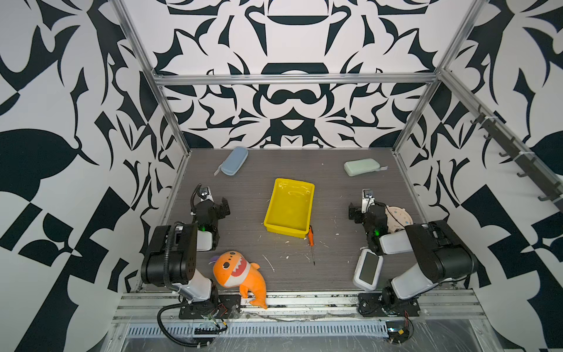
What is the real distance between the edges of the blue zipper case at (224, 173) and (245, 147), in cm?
18.7
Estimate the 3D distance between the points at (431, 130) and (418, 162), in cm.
17.1
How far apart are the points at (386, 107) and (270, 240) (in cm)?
83.2
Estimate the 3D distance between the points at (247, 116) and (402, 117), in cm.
78.6
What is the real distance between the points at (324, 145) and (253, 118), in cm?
42.7
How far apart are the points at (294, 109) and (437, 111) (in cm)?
63.4
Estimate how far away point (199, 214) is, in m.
0.724
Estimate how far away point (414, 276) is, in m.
0.565
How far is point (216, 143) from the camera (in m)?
1.261
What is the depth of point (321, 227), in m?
0.949
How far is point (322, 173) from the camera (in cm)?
115.0
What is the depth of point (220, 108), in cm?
108.4
